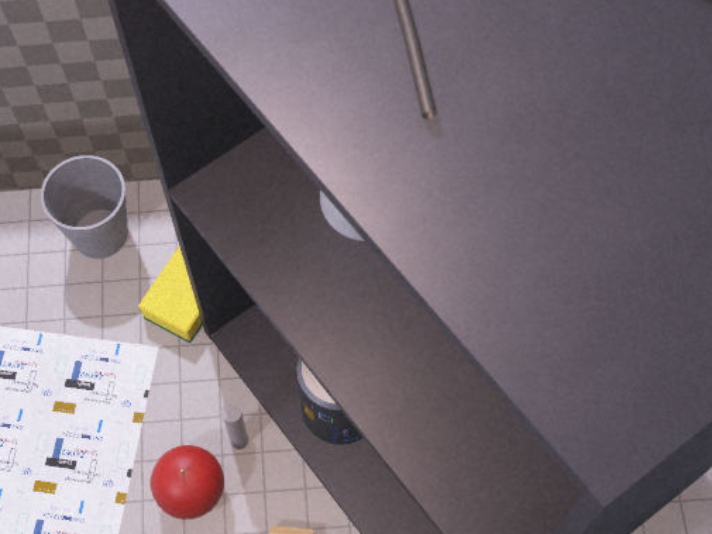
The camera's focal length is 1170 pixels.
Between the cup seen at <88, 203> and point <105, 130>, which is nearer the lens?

The cup seen at <88, 203>

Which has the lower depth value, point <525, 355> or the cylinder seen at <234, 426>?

Point <525, 355>

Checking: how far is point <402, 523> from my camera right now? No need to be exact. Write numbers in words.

One hundred five centimetres

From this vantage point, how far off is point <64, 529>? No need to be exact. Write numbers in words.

One hundred five centimetres

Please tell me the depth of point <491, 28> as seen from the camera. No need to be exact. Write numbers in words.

Fifty-seven centimetres

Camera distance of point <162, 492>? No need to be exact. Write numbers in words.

One hundred one centimetres

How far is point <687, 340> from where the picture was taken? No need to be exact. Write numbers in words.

Fifty centimetres

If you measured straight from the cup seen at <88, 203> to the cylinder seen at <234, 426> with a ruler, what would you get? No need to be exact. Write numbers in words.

Thirty centimetres

